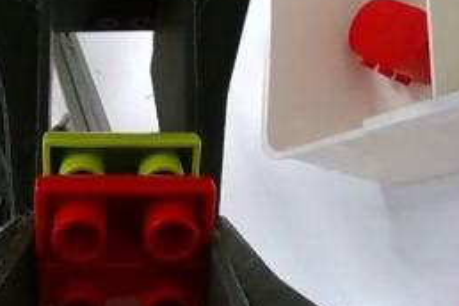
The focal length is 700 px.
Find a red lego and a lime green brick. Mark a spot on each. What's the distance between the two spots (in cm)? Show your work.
Red lego: pixel (121, 237), depth: about 12.5 cm
Lime green brick: pixel (70, 152), depth: about 13.9 cm
Difference across the image: about 1.9 cm
Depth difference = 13.9 - 12.5 = 1.4 cm
Distance = sqrt(difference across the image^2 + depth difference^2) = sqrt(1.9^2 + 1.4^2) = 2.4 cm
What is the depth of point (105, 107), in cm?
71.8
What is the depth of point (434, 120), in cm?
31.6
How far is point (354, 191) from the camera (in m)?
0.441
